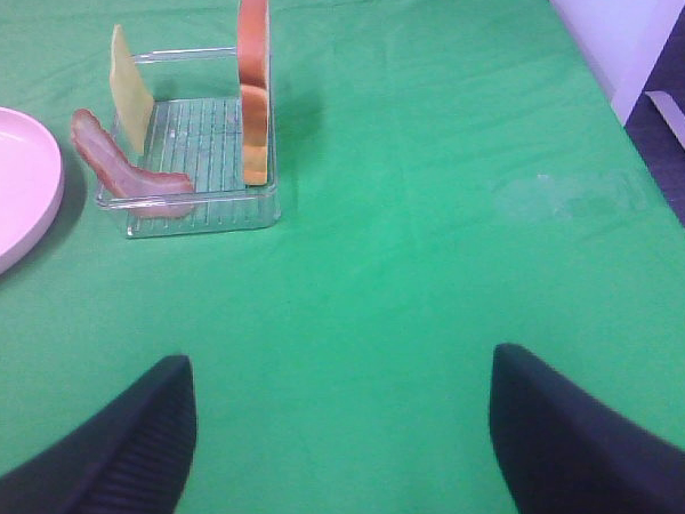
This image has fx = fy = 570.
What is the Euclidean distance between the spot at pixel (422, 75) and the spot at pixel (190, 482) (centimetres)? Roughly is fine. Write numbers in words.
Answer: forty-three centimetres
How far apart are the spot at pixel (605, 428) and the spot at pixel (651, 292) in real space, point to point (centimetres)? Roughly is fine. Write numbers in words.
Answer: thirty-eight centimetres
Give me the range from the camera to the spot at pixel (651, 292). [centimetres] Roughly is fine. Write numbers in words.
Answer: forty-two centimetres
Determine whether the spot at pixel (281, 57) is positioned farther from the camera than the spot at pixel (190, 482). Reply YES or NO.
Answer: YES
